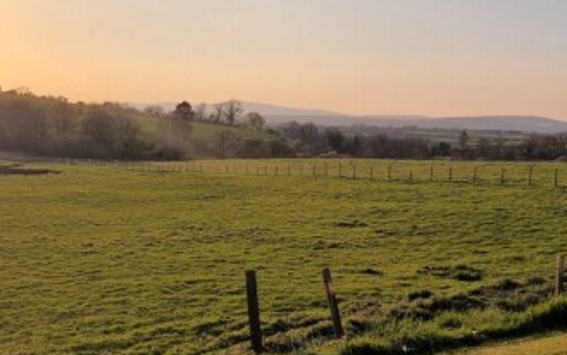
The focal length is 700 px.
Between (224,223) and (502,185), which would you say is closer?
(224,223)

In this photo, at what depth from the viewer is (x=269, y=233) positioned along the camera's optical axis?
40001 mm

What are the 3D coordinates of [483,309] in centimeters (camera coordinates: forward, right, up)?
(1954, 560, -369)

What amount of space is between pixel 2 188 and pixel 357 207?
1425 inches

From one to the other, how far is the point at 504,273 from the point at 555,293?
8.00 metres

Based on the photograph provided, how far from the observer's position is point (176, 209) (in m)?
52.9

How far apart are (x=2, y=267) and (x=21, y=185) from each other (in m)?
43.0

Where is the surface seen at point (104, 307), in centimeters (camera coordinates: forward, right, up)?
(2336, -593, -431)

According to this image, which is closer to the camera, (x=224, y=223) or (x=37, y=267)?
(x=37, y=267)

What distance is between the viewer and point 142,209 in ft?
174

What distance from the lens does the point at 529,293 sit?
2083 cm

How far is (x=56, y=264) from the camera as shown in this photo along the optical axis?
31684 mm

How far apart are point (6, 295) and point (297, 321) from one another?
38.5 feet

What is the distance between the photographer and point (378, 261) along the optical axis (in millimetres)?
31021

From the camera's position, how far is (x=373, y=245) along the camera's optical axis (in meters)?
35.6

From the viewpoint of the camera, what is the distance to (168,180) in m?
79.5

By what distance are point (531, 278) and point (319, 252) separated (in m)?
11.5

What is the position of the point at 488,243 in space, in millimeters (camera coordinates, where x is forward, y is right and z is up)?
(35106, 10332, -3347)

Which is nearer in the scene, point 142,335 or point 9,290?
point 142,335

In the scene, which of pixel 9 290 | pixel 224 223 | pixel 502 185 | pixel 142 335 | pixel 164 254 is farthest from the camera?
pixel 502 185

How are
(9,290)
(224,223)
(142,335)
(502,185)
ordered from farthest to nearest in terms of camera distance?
(502,185) → (224,223) → (9,290) → (142,335)

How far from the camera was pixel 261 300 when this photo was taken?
23.3m

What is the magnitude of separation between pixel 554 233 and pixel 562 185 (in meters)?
21.5
